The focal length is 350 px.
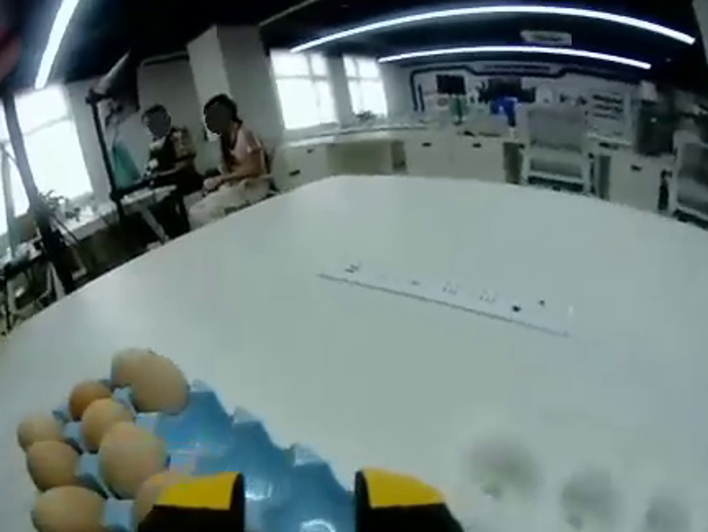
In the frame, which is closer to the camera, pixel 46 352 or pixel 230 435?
pixel 230 435

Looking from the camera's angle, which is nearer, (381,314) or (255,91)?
(381,314)

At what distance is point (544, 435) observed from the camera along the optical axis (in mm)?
173

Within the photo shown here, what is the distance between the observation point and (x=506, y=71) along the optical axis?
528.3 cm

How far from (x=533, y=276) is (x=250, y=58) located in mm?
4496

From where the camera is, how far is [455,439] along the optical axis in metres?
0.184

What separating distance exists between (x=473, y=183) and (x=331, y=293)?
601mm

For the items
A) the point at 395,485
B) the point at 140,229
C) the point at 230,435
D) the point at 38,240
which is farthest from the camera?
the point at 140,229

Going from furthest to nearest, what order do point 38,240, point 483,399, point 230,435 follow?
point 38,240
point 483,399
point 230,435

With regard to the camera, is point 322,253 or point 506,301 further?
point 322,253

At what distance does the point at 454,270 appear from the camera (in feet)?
1.280

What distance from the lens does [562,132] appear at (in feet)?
5.929

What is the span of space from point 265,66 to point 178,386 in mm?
4717

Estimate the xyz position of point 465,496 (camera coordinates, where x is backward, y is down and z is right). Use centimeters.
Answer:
(-12.2, 9.9, 5.4)

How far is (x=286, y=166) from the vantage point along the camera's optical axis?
3.383m

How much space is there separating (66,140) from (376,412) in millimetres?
4620

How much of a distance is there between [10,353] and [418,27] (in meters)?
6.521

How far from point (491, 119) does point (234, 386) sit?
2678mm

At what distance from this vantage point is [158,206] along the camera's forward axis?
193.6cm

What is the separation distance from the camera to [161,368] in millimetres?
192

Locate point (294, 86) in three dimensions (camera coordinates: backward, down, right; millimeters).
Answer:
(-5114, -3017, -856)

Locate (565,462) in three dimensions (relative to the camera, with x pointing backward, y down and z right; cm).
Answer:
(-15.2, 10.7, 13.2)

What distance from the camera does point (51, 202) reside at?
2.084 metres
